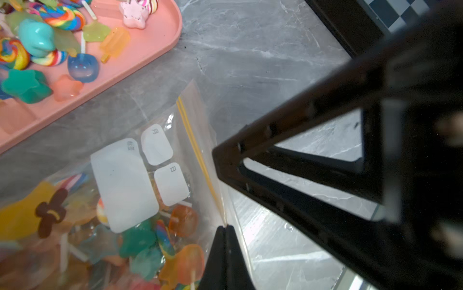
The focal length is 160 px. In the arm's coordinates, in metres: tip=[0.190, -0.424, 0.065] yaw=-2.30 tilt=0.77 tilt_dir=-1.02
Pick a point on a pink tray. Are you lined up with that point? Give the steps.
Pink tray: at (153, 40)
Where the gripper would land, going straight down: (214, 222)
Offset right in the image: about -0.061 m
Offset up in the image: about 0.152 m
Image right, in the arm's axes = (cos(yaw), sin(yaw)) = (cos(-2.30), sin(-2.30)) = (-0.666, -0.746)
Image up, in the arm's axes = (-sin(yaw), cos(yaw)) = (0.746, -0.666)
Move = offset right * image right + offset up * image up = -0.061 * (-0.666, -0.746) + 0.152 * (0.746, -0.666) = (0.154, -0.056) m
Goal = tip + move = (0.190, -0.424) + (0.154, -0.056) = (0.344, -0.480) m
Distance to move = sqrt(0.154^2 + (-0.056)^2) = 0.164 m
Lined up (within 0.02 m)? 0.164 >= 0.02, so no
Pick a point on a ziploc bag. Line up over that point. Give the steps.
Ziploc bag: at (116, 224)
Where the gripper would land, going straight down: (214, 222)
Offset right in the image: about -0.063 m
Offset up in the image: about 0.006 m
Image right, in the arm's axes = (cos(yaw), sin(yaw)) = (cos(-2.30), sin(-2.30)) = (-0.666, -0.746)
Image up, in the arm's axes = (-sin(yaw), cos(yaw)) = (0.746, -0.666)
Move = offset right * image right + offset up * image up = -0.063 * (-0.666, -0.746) + 0.006 * (0.746, -0.666) = (0.046, 0.043) m
Goal = tip + move = (0.190, -0.424) + (0.046, 0.043) = (0.236, -0.381) m
Distance to move = sqrt(0.046^2 + 0.043^2) = 0.063 m
Lined up before the move (within 0.02 m)? 0.063 >= 0.02, so no
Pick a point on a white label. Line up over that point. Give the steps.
White label: at (131, 203)
Where the gripper would land, going straight down: (214, 222)
Offset right in the image: about -0.057 m
Offset up in the image: about 0.016 m
Image right, in the arm's axes = (cos(yaw), sin(yaw)) = (cos(-2.30), sin(-2.30)) = (-0.666, -0.746)
Image up, in the arm's axes = (-sin(yaw), cos(yaw)) = (0.746, -0.666)
Move = offset right * image right + offset up * image up = -0.057 * (-0.666, -0.746) + 0.016 * (0.746, -0.666) = (0.050, 0.032) m
Goal = tip + move = (0.190, -0.424) + (0.050, 0.032) = (0.240, -0.392) m
Distance to move = sqrt(0.050^2 + 0.032^2) = 0.059 m
Lined up before the move (within 0.02 m)? 0.059 >= 0.02, so no
